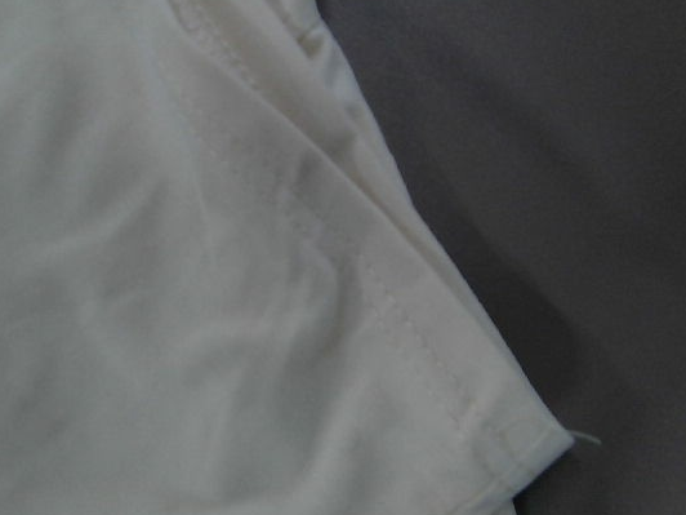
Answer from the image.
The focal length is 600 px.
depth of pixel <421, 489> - 14.8 centimeters.
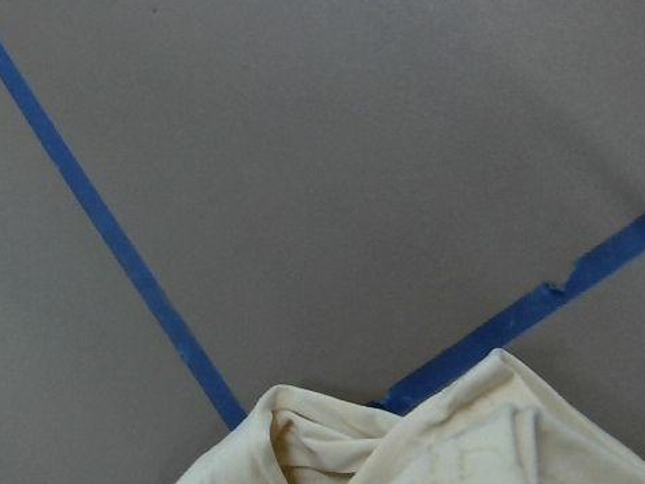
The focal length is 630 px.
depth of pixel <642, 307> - 21.6 centimeters.
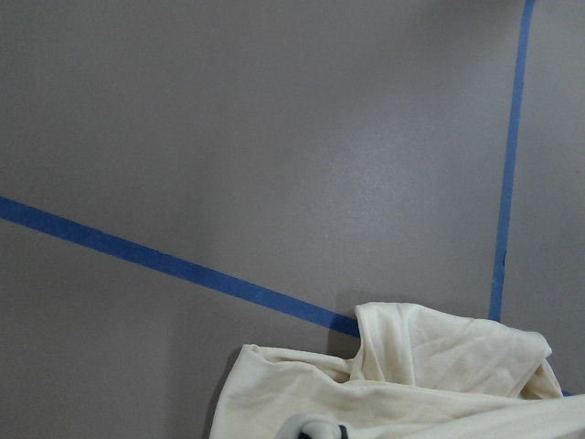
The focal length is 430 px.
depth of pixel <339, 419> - 23.0 centimeters.
